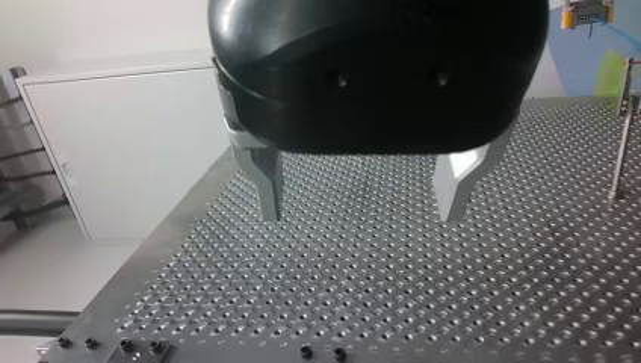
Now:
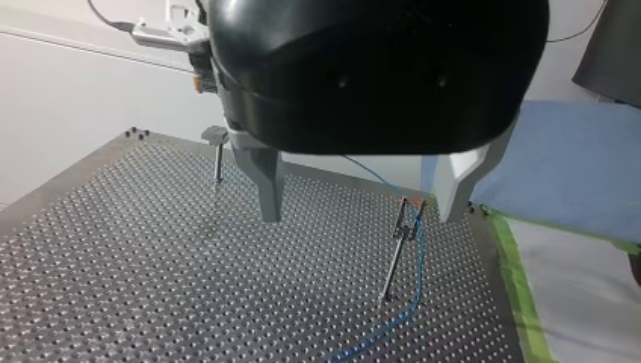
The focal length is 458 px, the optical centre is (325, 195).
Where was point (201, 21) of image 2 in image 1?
out of view
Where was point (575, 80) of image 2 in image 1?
out of view
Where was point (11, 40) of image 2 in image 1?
[113, 81]
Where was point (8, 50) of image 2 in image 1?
[113, 92]
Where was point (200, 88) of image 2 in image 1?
hidden
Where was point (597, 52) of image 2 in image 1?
out of view
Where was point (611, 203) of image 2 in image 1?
out of view
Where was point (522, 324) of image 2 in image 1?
out of view
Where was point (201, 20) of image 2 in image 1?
out of view
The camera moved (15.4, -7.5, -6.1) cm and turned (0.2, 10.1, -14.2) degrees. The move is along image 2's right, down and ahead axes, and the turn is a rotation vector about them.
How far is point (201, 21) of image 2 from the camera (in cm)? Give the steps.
Match in image 1: out of view, so can't triangulate
Estimated depth ~ 57.3 cm
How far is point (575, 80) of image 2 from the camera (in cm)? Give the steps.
Match in image 1: out of view, so can't triangulate
Estimated depth ~ 147.3 cm
